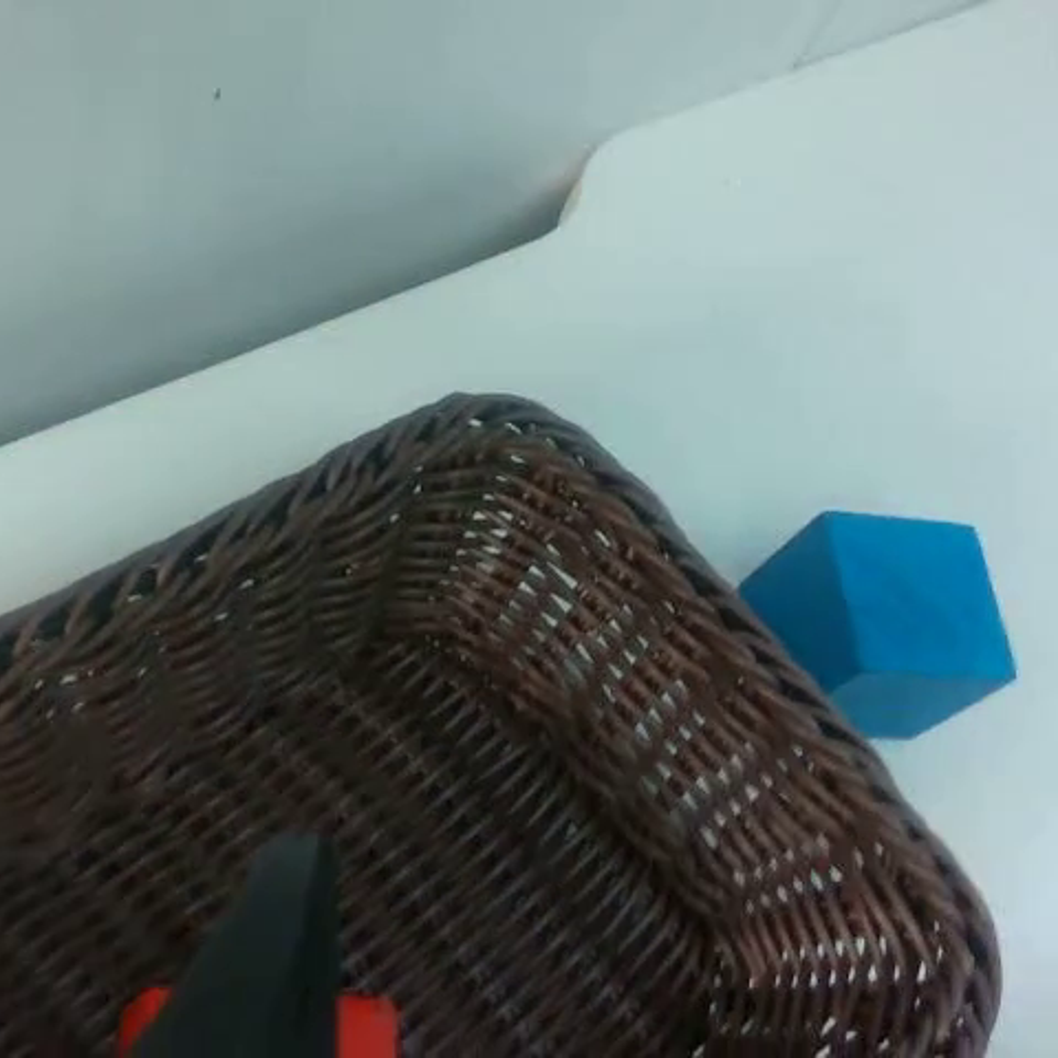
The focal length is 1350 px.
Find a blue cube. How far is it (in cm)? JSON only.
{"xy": [878, 605], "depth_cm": 36.3}
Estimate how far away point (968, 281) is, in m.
0.509
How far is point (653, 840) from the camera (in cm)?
34.3
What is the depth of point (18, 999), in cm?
29.5
